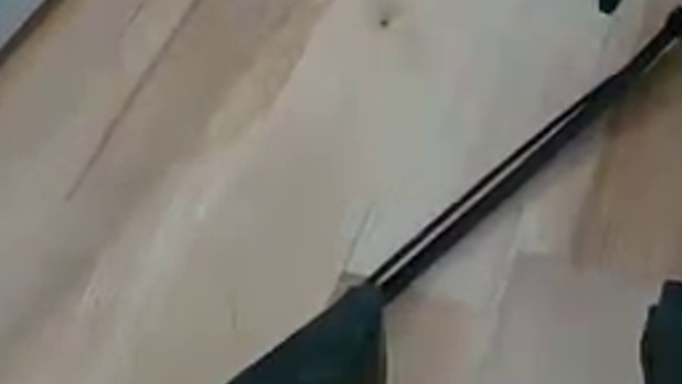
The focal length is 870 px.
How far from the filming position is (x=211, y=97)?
0.916 ft

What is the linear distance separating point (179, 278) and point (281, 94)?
6.9 centimetres

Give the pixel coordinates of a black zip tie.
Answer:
(531, 153)

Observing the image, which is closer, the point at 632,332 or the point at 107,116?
the point at 632,332

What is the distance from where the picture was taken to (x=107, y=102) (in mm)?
285

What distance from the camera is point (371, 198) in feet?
0.811

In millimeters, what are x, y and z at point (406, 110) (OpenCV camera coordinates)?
(20, -25, 264)

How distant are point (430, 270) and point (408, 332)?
0.018 meters

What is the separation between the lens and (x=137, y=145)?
0.272 m

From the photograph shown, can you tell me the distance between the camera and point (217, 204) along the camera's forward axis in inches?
10.02

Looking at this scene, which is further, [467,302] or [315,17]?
[315,17]

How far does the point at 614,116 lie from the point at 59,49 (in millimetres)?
186

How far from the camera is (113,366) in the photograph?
0.229m

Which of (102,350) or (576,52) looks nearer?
(102,350)

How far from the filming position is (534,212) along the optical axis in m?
0.235

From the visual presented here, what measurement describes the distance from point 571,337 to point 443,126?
77mm

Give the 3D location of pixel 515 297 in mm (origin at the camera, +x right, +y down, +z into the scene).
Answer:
(46, 27, 222)

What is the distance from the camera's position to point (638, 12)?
0.273 m
